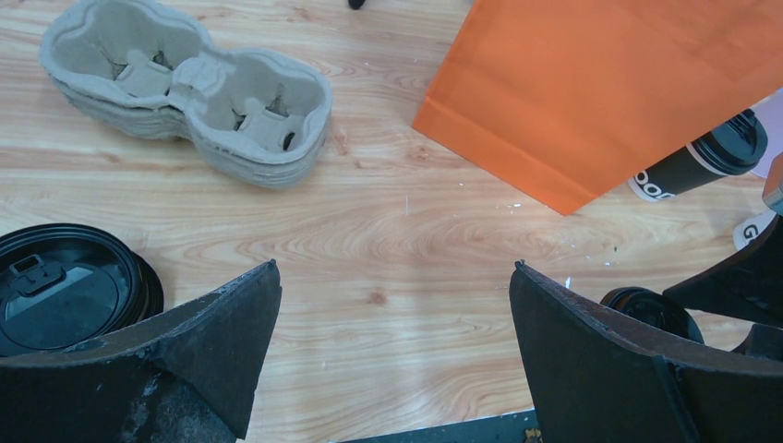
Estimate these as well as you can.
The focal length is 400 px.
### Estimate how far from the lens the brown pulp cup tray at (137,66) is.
35.1cm

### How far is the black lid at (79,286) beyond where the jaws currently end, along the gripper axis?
4.9cm

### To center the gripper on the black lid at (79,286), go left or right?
Left

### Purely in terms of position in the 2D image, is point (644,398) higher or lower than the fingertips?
Lower

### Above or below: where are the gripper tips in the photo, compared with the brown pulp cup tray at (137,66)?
Below

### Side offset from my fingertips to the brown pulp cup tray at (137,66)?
23.2cm left

